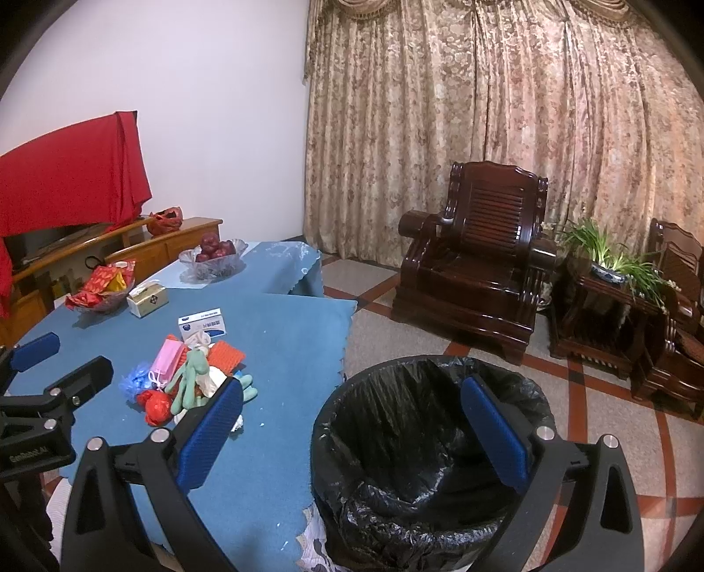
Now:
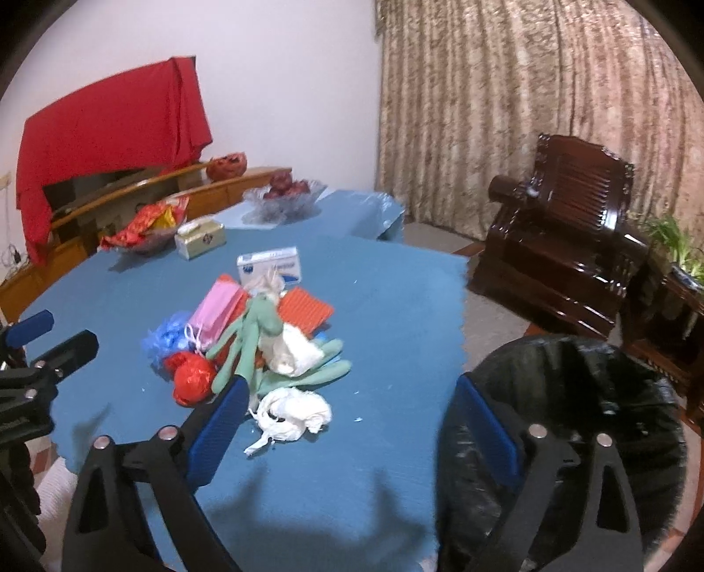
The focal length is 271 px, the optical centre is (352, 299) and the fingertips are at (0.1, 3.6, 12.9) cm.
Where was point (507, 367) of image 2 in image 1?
[369, 384]
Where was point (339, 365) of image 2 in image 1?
[250, 391]
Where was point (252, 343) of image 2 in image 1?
[192, 381]
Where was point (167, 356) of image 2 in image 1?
[138, 393]
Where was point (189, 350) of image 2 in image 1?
[153, 388]
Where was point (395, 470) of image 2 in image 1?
[286, 455]
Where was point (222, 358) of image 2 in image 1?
[175, 392]
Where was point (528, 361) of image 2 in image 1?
[389, 377]
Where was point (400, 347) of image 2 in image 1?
[293, 377]
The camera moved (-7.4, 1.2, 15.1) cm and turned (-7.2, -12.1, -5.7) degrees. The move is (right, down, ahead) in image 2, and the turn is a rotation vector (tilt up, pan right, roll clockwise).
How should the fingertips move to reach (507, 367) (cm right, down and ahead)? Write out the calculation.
Match in image 1: (369, 384)
Lens distortion: too large to triangulate
Depth by eye ≈ 26.6 cm
Right of the camera ≈ 17.8 cm
Down from the camera ≈ 7.7 cm
From the fingertips = (right, down, depth) − fingertips = (17.8, 7.7, 26.6) − (0.1, 3.6, 12.9) = (17.7, 4.1, 13.7) cm
Would closing now pinch that exact spot? no
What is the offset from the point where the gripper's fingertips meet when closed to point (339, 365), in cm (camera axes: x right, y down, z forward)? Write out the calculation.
Match in image 1: (250, 391)
Lens distortion: too large to triangulate
Depth by eye ≈ 28.5 cm
Right of the camera = (x − centre x) × depth / focal length = (339 − 352) × 28.5 / 271 = -1.4 cm
Down from the camera = (y − centre y) × depth / focal length = (365 − 299) × 28.5 / 271 = 6.9 cm
From the fingertips = (right, down, depth) − fingertips = (-1.4, 6.9, 28.5) − (0.1, 3.6, 12.9) = (-1.5, 3.3, 15.6) cm
Would closing now pinch that exact spot? no
